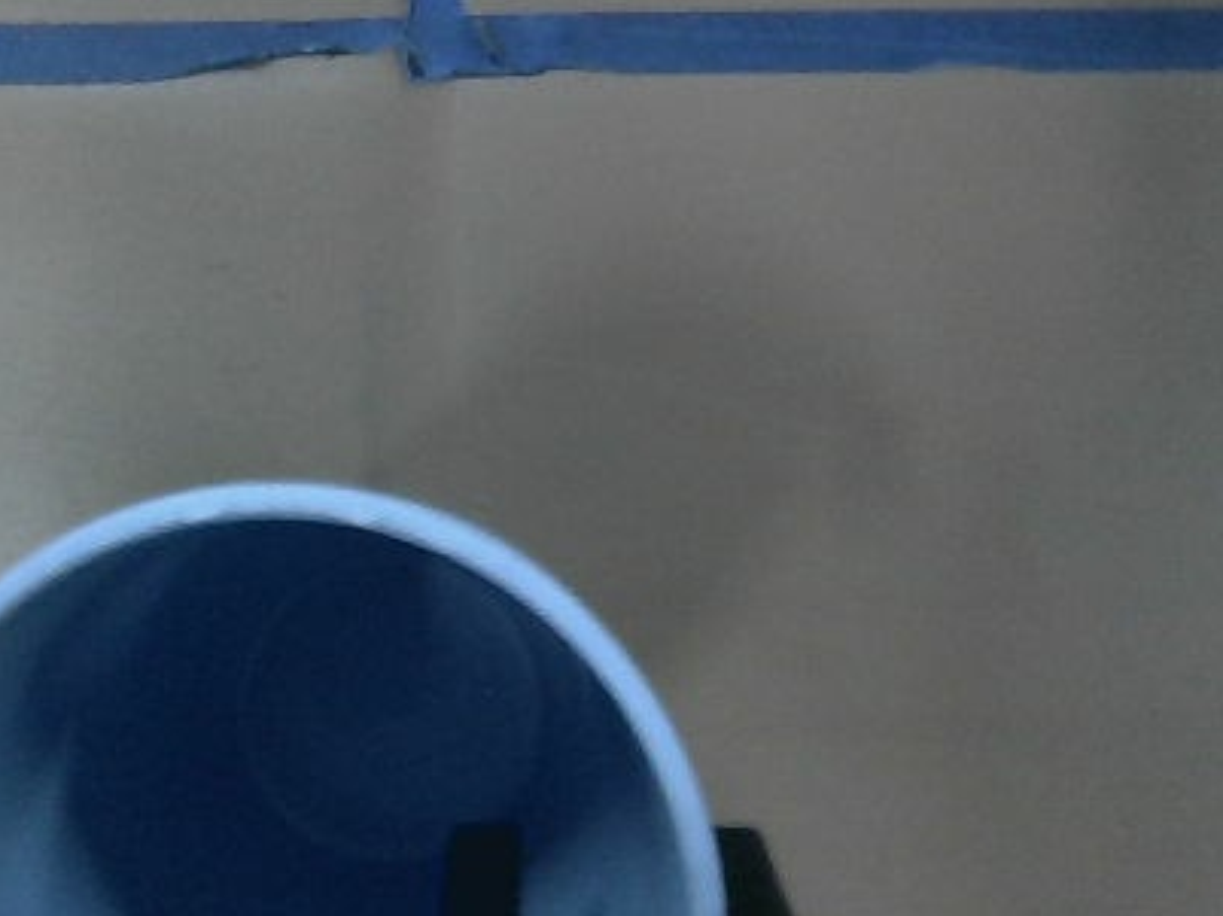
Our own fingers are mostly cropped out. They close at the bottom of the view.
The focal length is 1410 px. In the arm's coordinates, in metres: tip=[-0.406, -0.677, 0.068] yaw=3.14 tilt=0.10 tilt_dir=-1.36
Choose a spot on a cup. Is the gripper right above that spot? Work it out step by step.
Cup: at (141, 844)
Where the gripper would land: (622, 896)
Error right in the image ≈ -0.060 m
Error up in the image ≈ 0.002 m
Image right, in the arm's axes = (cos(yaw), sin(yaw)) = (cos(3.14), sin(3.14)) = (-1.000, 0.002)
Image up, in the arm's axes = (-sin(yaw), cos(yaw)) = (-0.002, -1.000)
Move = error right · image right + error up · image up = -0.060 · (-1.000, 0.002) + 0.002 · (-0.002, -1.000) = (0.060, -0.002) m
Target = tip + move = (-0.406, -0.677) + (0.060, -0.002) = (-0.346, -0.679) m
Distance to move = √(0.060² + (-0.002)²) = 0.060 m
Lined up (within 0.02 m)? 0.060 ≥ 0.02, so no
